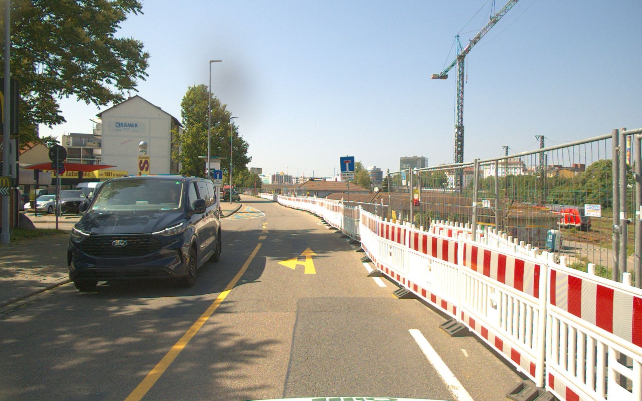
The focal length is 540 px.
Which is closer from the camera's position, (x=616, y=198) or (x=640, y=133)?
(x=640, y=133)

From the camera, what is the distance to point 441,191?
894 centimetres

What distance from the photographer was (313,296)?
27.7ft

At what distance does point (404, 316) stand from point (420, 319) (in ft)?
0.82

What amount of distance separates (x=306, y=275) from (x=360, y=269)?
4.58ft

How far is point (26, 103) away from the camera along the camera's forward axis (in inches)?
828

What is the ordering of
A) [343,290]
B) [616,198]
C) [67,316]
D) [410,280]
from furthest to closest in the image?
[343,290] > [410,280] > [67,316] > [616,198]

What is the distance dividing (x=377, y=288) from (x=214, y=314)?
2.97 meters

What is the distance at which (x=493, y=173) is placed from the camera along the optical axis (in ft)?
22.8

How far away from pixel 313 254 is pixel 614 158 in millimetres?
10456

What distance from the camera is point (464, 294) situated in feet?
20.6

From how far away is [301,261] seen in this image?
1269cm

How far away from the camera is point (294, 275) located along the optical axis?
34.5 ft

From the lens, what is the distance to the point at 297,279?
9950 millimetres

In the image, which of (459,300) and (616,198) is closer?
(616,198)

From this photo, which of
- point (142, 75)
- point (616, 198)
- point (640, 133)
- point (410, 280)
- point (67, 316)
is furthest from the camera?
point (142, 75)

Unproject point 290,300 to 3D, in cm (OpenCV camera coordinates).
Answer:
(-53, 147, 804)

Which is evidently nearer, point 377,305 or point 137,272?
point 377,305

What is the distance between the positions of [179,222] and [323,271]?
332 cm

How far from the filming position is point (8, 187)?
14.5 m

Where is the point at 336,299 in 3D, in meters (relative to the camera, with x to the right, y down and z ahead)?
(0.16, 1.46, 8.09)

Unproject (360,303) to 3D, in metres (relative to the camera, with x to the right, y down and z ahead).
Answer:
(0.49, 1.46, 7.80)

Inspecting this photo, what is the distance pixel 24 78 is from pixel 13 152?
437 centimetres
